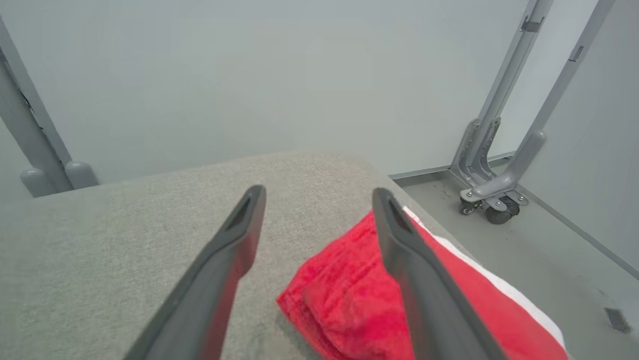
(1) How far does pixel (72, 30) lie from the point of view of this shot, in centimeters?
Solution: 38.9 cm.
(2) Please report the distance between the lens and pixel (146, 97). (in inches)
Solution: 18.8 in.
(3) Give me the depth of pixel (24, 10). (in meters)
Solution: 0.355 m.
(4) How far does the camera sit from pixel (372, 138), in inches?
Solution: 27.9 in.
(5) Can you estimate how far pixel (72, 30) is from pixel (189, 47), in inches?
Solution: 6.4 in.
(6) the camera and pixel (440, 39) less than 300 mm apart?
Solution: No.
